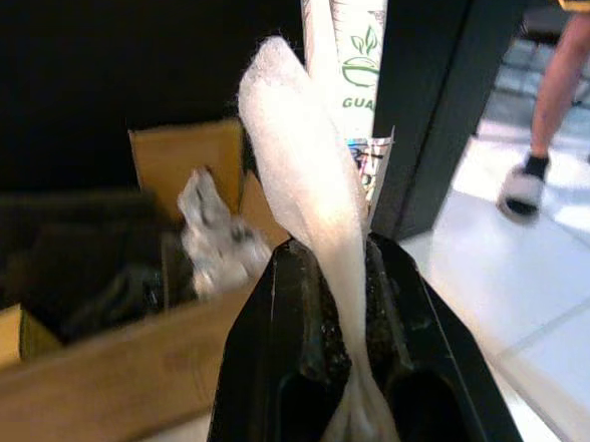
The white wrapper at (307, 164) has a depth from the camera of 7.1 cm.
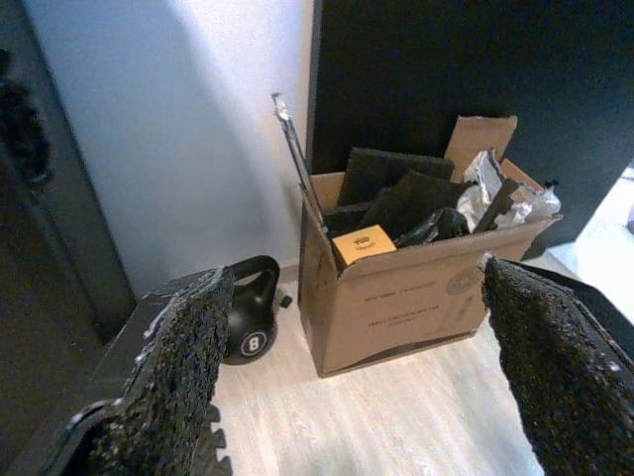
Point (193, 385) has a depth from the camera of 8.0 cm.
